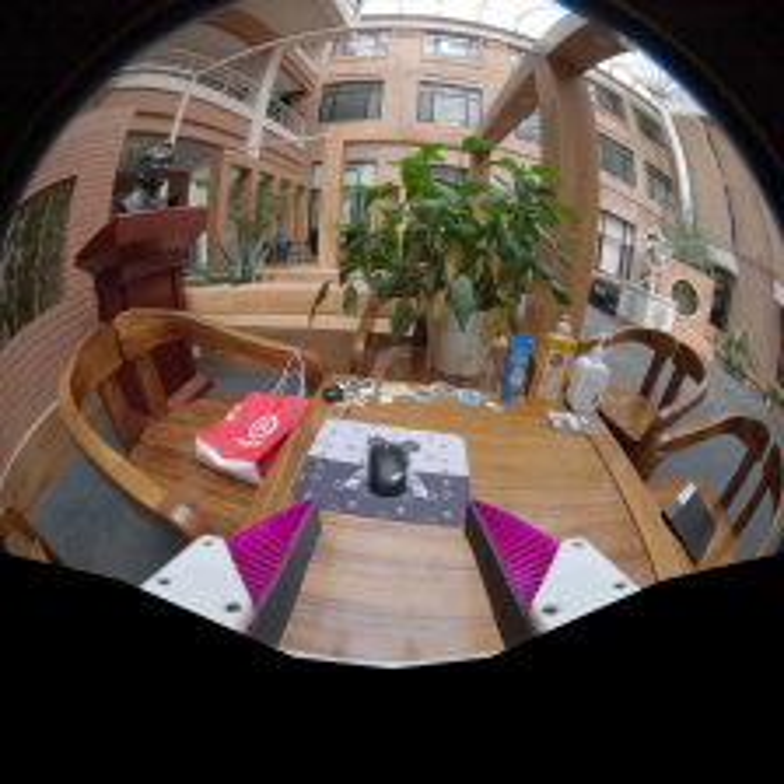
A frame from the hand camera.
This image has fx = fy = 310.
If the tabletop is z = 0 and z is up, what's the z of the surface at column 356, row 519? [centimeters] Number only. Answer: 0
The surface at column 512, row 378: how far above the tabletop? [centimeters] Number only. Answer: 6
